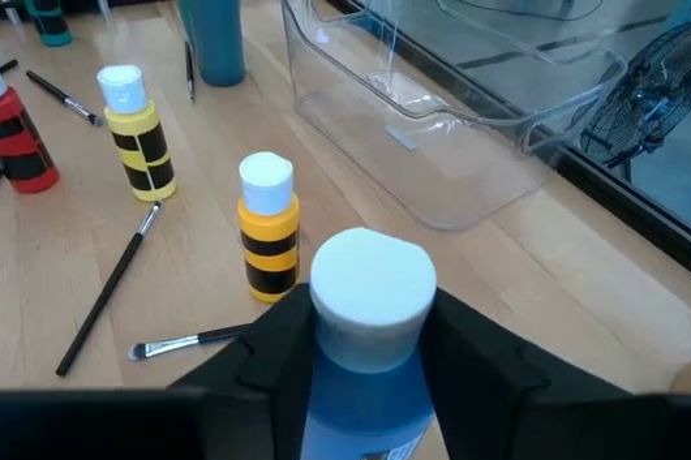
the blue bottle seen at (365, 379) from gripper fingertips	0.8 inches.
